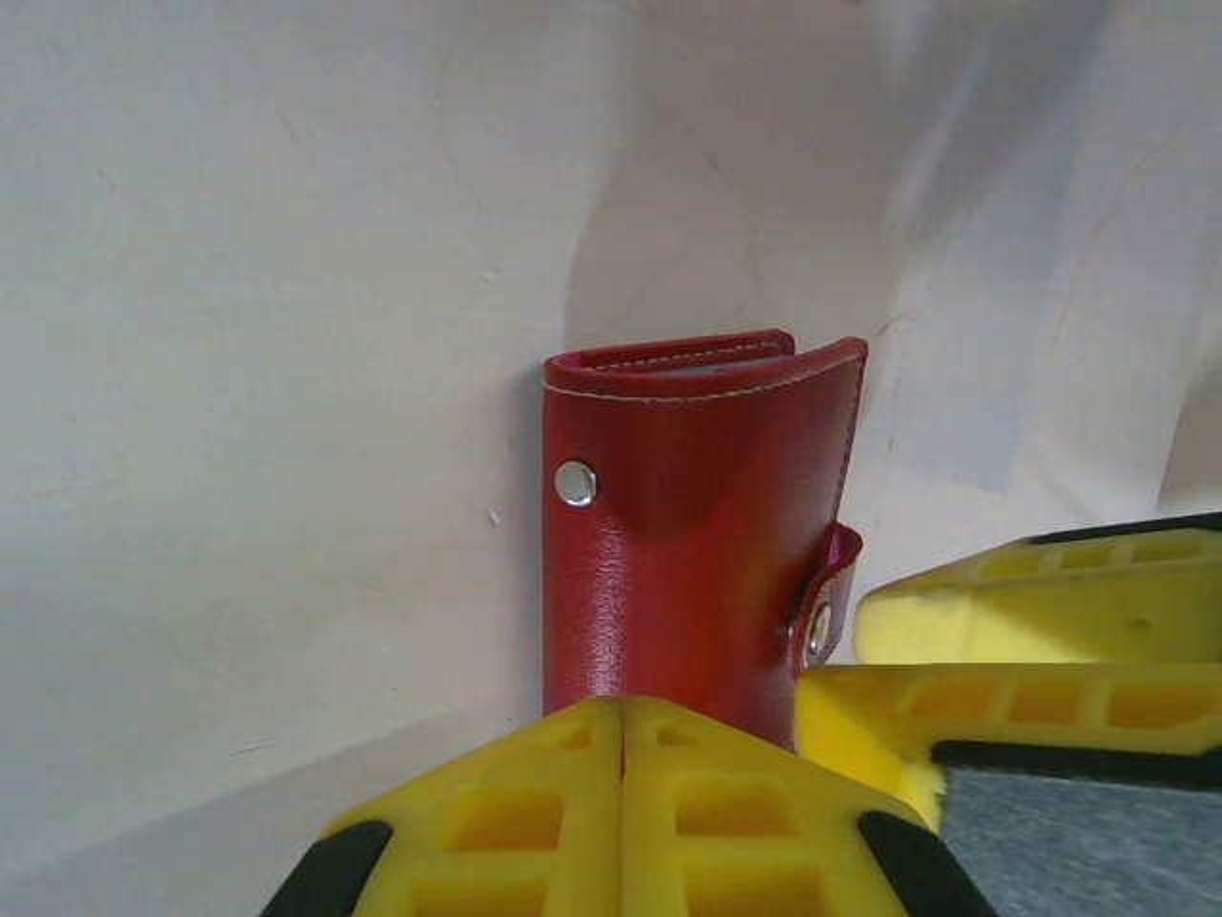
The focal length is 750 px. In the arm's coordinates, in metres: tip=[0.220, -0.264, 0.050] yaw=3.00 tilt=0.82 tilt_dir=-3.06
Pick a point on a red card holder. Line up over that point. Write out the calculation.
Red card holder: at (697, 554)
Spot straight below the gripper: (468, 643)
Offset right in the picture ~ 0.025 m
Offset up in the picture ~ 0.014 m
Picture right, in the arm's axes = (cos(yaw), sin(yaw)) = (cos(3.00), sin(3.00)) = (-0.990, 0.141)
Picture up, in the arm's axes = (-sin(yaw), cos(yaw)) = (-0.141, -0.990)
Move = offset right * picture right + offset up * picture up = 0.025 * (-0.990, 0.141) + 0.014 * (-0.141, -0.990) = (-0.027, -0.010) m
Target = tip + move = (0.220, -0.264) + (-0.027, -0.010) = (0.193, -0.274) m
Distance to move = sqrt((-0.027)**2 + (-0.010)**2) = 0.029 m
Lined up before the move (within 0.02 m)? 0.029 >= 0.02, so no
